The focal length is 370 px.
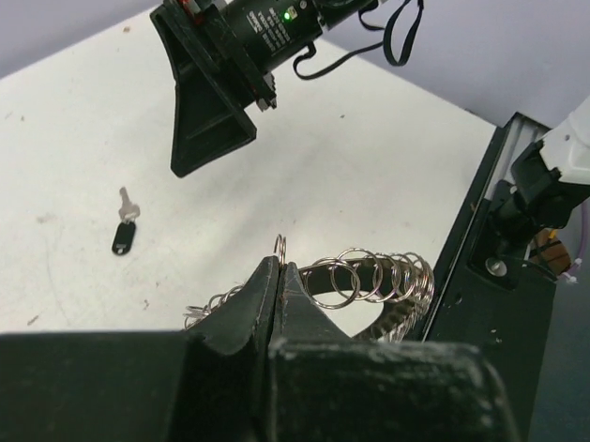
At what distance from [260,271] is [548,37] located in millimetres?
728

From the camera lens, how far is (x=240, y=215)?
49.5 centimetres

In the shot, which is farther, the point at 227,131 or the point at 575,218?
the point at 575,218

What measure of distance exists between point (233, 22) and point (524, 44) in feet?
1.996

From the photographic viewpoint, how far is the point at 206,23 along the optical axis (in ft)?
0.799

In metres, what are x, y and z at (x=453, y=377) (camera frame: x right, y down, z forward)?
(0.014, 0.013, 0.031)

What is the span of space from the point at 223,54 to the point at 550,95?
67.0cm

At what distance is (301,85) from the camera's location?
0.670 metres

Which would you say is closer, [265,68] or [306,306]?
[306,306]

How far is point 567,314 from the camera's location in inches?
19.46

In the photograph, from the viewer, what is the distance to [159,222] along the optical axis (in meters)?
0.468

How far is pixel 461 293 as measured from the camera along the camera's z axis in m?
0.485

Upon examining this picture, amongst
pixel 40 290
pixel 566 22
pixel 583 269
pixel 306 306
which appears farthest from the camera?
pixel 566 22

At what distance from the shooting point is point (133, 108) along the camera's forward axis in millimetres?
571

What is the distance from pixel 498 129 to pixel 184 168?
25.35 inches

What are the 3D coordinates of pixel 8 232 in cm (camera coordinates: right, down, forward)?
(-33.7, 1.3, 42.6)

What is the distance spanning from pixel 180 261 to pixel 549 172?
0.447 meters

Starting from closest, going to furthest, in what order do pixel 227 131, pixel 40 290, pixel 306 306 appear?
pixel 306 306 → pixel 227 131 → pixel 40 290

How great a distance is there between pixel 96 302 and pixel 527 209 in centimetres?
53.1

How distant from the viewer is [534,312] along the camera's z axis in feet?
1.594

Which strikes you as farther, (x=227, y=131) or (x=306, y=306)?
(x=227, y=131)

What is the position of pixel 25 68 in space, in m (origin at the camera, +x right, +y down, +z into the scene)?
(-0.429, -0.242, 0.580)

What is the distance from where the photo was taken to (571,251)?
557mm
